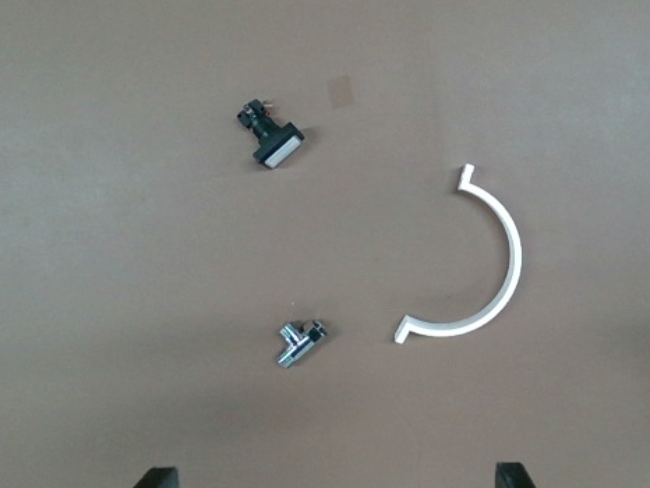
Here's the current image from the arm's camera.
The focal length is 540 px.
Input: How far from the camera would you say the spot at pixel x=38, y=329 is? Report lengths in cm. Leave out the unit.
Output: 61.2
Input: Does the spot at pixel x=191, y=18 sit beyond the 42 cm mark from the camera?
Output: yes
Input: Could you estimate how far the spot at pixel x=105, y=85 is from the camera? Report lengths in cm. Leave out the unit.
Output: 58.2
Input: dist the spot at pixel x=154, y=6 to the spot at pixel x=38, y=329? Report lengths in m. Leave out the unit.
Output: 0.363
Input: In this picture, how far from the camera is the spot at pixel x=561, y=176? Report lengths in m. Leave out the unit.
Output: 0.533
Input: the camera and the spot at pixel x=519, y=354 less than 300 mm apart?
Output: no
